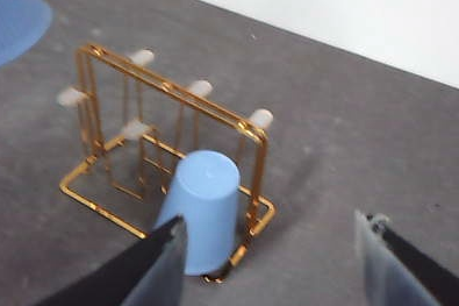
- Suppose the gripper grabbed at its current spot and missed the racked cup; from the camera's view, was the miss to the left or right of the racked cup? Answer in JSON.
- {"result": "right"}
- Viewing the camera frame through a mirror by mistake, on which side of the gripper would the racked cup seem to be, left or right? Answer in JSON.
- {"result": "right"}
